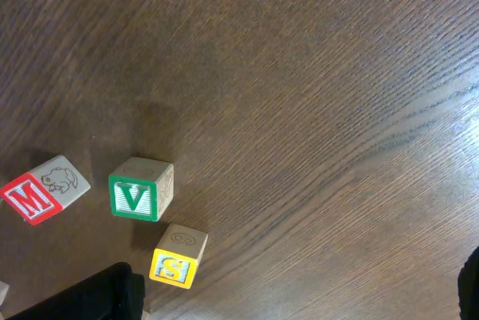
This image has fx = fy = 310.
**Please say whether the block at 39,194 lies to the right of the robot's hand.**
No

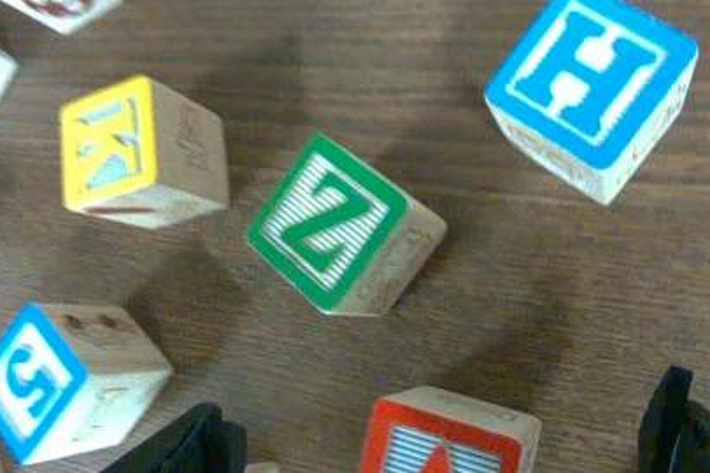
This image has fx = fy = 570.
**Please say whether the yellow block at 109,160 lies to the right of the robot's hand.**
No

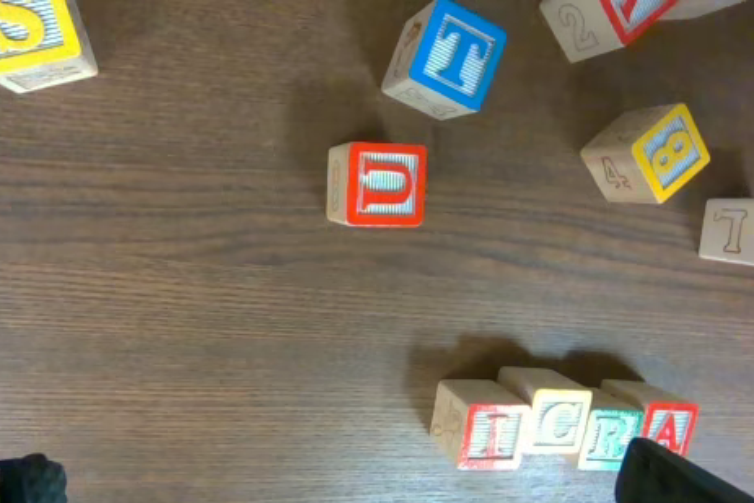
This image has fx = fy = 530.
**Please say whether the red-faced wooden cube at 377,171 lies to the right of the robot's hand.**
Yes

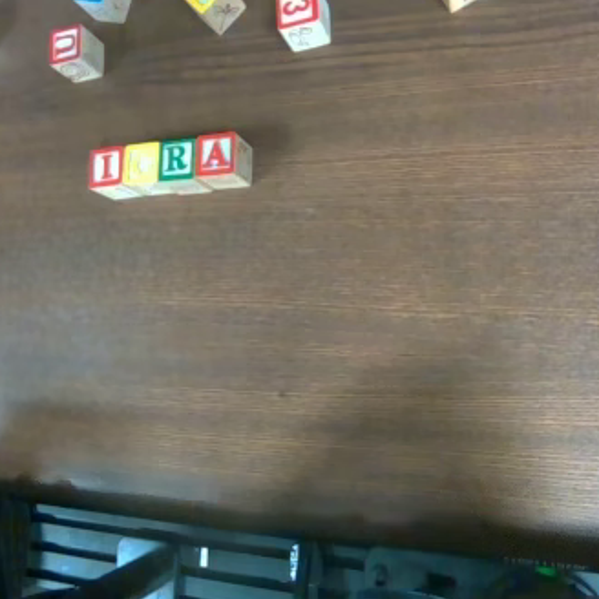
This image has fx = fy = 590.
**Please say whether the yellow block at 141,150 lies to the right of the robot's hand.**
No

